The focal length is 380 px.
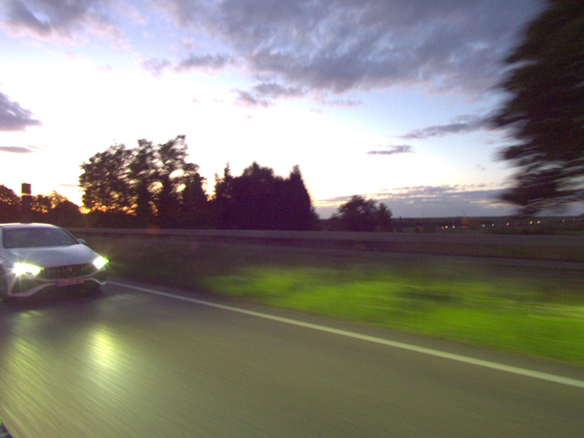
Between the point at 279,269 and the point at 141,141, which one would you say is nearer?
the point at 279,269

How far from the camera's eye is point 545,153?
16.1 metres

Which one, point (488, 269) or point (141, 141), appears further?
point (141, 141)

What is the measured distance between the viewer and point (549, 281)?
21.2ft

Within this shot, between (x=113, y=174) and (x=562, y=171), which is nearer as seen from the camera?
(x=562, y=171)

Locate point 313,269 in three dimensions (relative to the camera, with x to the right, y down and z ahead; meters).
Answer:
(0.39, 0.90, 7.00)

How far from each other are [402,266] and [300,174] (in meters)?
27.7

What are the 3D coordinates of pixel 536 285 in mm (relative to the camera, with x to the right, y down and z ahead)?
(3701, 990, 5967)

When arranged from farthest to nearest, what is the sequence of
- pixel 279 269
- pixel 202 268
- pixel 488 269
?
pixel 202 268 > pixel 279 269 > pixel 488 269

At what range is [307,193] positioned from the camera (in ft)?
112

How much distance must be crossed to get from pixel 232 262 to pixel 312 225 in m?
26.6

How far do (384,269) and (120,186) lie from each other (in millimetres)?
39087

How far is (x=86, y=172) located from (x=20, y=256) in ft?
137

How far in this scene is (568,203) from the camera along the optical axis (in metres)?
17.7

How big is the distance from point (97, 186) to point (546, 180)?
4045 centimetres

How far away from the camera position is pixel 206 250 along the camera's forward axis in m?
9.83

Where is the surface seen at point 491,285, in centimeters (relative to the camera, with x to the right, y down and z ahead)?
(302, 98, 592)

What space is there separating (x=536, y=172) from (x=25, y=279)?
2100 cm

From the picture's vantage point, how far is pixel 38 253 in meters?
7.98

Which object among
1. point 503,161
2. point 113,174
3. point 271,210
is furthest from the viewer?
point 113,174

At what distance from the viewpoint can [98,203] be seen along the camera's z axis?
134 ft

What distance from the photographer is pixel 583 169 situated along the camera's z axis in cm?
1730

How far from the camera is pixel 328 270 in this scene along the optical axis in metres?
7.04
